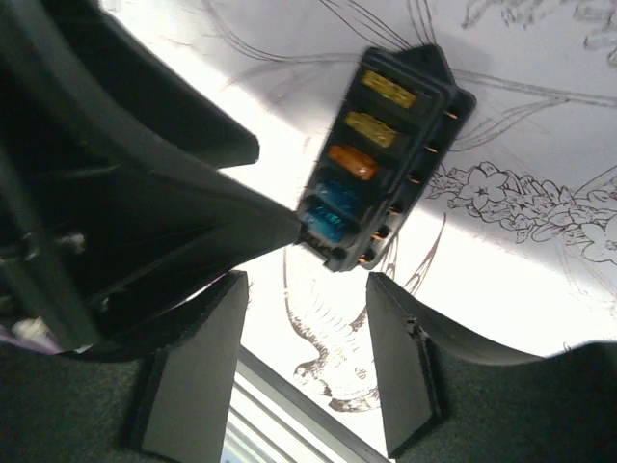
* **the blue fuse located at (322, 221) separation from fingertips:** 3.1 centimetres.
